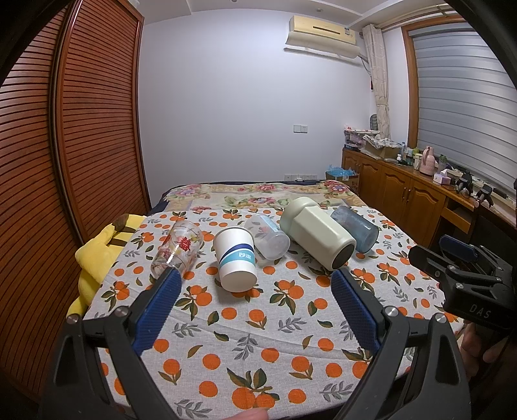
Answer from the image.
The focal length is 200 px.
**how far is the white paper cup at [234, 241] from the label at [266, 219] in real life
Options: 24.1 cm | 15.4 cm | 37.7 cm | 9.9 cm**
9.9 cm

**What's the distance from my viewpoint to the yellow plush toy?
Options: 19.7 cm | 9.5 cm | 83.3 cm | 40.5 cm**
40.5 cm

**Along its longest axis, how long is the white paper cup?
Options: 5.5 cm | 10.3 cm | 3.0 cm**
10.3 cm

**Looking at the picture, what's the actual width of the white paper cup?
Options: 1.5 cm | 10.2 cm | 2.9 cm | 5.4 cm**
5.4 cm

